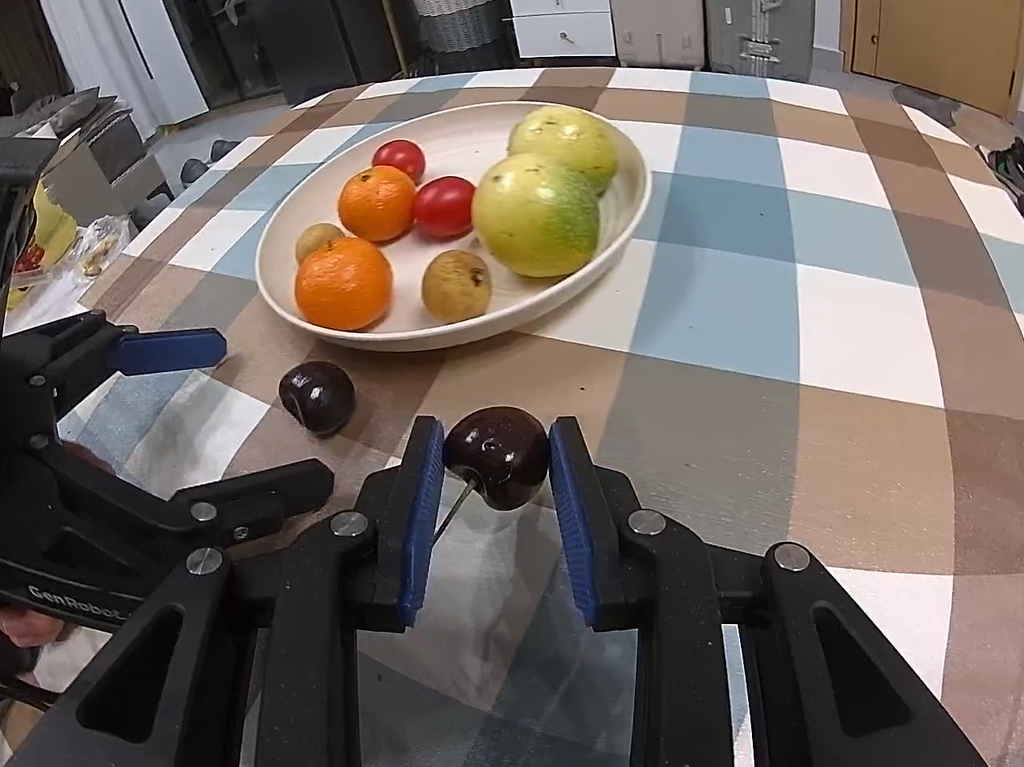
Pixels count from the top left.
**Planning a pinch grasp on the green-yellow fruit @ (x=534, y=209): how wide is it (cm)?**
about 4.8 cm

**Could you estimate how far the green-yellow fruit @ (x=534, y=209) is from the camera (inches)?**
about 6.7 in

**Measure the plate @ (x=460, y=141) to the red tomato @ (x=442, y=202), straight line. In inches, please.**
about 3.9 in

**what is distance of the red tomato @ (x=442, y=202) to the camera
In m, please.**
about 0.218 m

